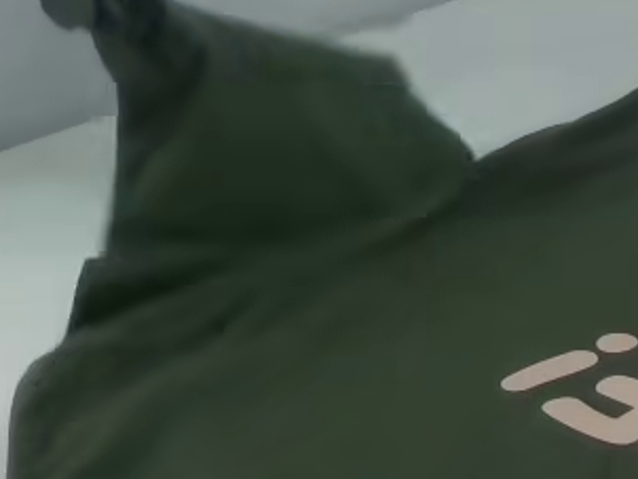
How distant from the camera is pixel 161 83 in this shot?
22.04 inches

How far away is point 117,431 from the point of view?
0.454m

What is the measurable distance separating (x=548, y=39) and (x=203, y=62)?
32.8 cm

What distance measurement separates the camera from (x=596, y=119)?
63.9 centimetres

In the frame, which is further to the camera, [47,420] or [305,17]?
[305,17]

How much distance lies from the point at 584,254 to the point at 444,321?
0.070 m

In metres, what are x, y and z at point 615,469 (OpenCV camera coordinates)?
(0.086, 0.067, 0.386)

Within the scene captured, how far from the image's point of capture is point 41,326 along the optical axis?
0.570 metres

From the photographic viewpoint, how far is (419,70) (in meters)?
0.819

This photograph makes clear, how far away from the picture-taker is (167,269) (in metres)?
0.555

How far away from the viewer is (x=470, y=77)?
2.569 ft

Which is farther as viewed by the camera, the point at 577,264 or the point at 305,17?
the point at 305,17

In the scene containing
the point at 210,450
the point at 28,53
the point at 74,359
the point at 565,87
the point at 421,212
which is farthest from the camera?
the point at 28,53

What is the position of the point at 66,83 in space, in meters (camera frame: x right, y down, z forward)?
(-0.177, -0.110, 0.884)

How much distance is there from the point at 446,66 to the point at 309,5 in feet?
0.581

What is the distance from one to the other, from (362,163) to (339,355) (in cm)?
13.4

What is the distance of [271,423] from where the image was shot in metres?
0.445

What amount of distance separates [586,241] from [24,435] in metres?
0.236

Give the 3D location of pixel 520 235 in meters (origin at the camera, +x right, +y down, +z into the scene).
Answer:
(0.085, -0.002, 0.548)

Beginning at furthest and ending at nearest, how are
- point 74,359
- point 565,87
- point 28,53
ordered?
point 28,53
point 565,87
point 74,359

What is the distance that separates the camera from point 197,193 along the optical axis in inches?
22.26

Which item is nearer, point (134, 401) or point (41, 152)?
point (134, 401)

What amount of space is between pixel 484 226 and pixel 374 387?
0.132 metres
